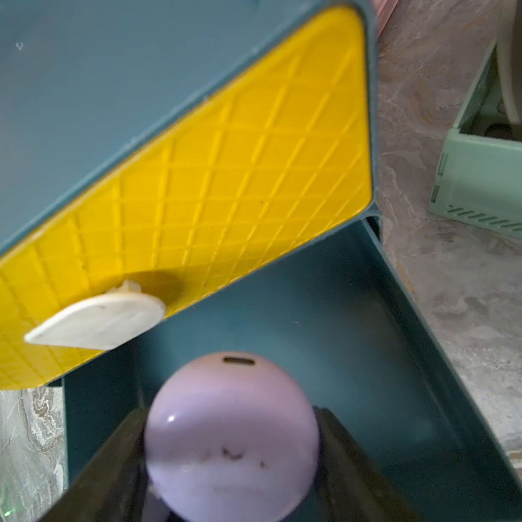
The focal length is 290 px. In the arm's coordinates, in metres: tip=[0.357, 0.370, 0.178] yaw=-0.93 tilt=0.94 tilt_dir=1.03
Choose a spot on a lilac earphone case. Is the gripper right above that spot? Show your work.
Lilac earphone case: at (228, 433)
Where the gripper would land: (234, 423)
Error right in the image ~ 0.009 m (as if seen from straight overhead; perspective puts the point's pixel left of the landing spot)
Error up in the image ~ 0.001 m
Image right, in the arm's axes = (cos(yaw), sin(yaw)) = (cos(-0.93), sin(-0.93)) = (0.598, -0.802)
Image up, in the arm's axes = (-sin(yaw), cos(yaw)) = (0.802, 0.598)
Move = error right * image right + error up * image up = 0.009 * (0.598, -0.802) + 0.001 * (0.802, 0.598) = (0.006, -0.007) m
New position = tip + move = (0.357, 0.370) + (0.006, -0.007) = (0.363, 0.363) m
Distance to move = sqrt(0.006**2 + (-0.007)**2) = 0.009 m
Lined up (within 0.02 m)? 0.009 < 0.02, so yes
